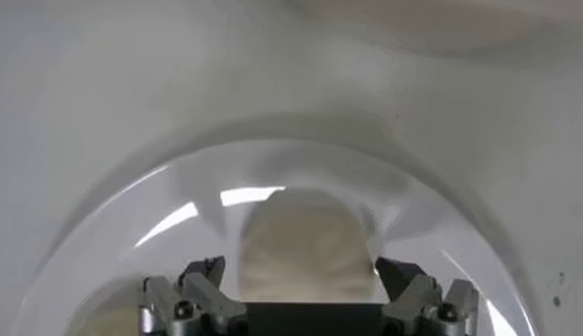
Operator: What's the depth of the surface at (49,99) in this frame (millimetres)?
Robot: Roughly 262 mm.
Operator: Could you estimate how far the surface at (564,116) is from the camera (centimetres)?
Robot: That's 27.4 cm.
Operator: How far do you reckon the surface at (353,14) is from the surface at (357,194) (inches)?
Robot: Around 4.9 in, point to point.
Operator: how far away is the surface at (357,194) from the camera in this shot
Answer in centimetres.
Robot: Approximately 24.6 cm.
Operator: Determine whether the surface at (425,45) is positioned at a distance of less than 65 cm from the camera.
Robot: Yes
